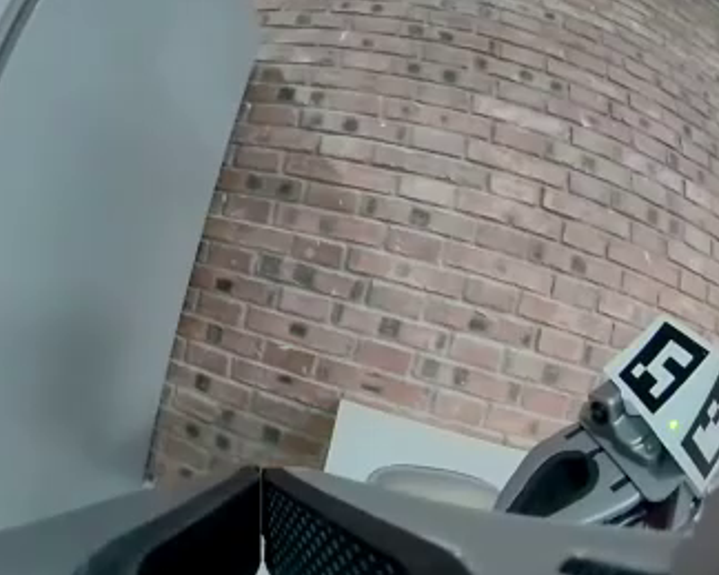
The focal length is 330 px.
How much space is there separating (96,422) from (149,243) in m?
0.304

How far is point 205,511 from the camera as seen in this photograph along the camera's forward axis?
0.199 feet

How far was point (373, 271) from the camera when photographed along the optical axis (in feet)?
2.286

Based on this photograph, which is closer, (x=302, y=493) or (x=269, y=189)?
(x=302, y=493)

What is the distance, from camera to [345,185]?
0.708 metres

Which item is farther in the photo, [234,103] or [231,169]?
[231,169]

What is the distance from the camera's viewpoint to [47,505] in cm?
28.0

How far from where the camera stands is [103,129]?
29.2 cm

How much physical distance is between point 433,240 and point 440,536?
26.69 inches

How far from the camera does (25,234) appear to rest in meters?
0.219

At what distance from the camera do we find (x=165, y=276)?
51.1 cm

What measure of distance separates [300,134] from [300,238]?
24.1 centimetres

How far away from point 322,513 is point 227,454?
2.367 ft

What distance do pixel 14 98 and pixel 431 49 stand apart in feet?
2.749

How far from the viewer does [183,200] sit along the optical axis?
1.687 feet

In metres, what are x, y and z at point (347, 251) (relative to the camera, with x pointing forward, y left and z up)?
(0.698, 0.024, 0.073)

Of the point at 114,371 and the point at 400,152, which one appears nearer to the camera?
the point at 114,371

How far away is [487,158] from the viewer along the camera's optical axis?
2.378ft

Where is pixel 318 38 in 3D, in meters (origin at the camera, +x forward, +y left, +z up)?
(0.735, 0.065, 0.613)

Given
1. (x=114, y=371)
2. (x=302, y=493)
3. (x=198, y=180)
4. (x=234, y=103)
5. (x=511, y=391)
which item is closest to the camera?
(x=302, y=493)

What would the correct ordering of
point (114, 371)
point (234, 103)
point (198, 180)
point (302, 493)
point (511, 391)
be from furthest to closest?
point (511, 391) > point (234, 103) > point (198, 180) > point (114, 371) > point (302, 493)

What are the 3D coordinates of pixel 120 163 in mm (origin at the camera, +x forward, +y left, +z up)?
(338, 289, 166)

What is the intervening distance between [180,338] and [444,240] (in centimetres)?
60.5
